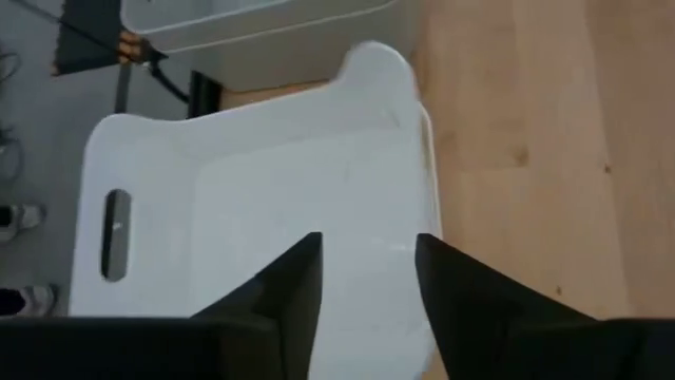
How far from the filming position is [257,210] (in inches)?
10.29

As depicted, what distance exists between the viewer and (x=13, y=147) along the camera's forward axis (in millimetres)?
1560

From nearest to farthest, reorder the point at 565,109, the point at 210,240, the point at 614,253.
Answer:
the point at 614,253, the point at 565,109, the point at 210,240

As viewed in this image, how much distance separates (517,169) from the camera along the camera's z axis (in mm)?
235

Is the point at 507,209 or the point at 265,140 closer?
the point at 507,209

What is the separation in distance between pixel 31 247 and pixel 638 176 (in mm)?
1927

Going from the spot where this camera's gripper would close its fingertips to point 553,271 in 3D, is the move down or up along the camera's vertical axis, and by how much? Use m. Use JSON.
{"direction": "down", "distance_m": 0.031}

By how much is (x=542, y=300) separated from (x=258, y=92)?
0.290m

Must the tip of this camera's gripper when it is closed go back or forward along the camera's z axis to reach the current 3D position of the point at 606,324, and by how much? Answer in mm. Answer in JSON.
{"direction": "back", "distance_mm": 70}

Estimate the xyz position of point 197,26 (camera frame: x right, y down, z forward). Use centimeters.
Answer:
(-8.9, -10.3, 21.1)

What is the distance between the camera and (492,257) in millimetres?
230

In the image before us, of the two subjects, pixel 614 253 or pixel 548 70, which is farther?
pixel 548 70

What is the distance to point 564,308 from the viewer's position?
0.062 meters

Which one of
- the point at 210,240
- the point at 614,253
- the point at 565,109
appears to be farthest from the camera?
the point at 210,240

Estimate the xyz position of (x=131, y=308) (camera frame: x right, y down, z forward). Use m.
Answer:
(-0.136, 0.075, 0.221)

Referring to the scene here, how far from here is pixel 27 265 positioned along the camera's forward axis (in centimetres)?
140.5

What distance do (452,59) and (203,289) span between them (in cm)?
26.2

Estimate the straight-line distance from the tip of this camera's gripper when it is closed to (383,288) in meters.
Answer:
0.137

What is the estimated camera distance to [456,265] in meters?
0.081

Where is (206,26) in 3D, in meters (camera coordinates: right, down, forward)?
(-0.084, -0.103, 0.211)

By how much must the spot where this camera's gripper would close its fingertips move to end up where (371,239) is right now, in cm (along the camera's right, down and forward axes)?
(1.2, 1.4, 13.4)

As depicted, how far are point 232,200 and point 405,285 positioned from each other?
0.145m

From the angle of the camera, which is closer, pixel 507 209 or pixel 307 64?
pixel 507 209

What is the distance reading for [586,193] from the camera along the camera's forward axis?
0.721 ft

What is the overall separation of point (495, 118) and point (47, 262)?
1.758 metres

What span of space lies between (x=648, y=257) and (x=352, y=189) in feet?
0.615

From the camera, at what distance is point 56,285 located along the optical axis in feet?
4.389
